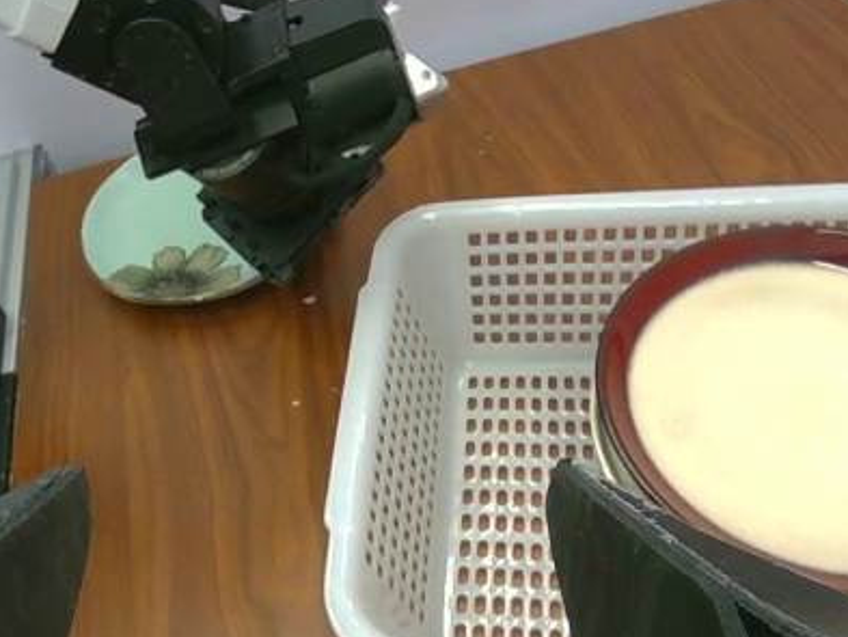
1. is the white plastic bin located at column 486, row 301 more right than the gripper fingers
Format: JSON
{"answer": true}
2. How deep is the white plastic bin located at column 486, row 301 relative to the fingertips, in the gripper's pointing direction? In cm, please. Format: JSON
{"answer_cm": 27.6}
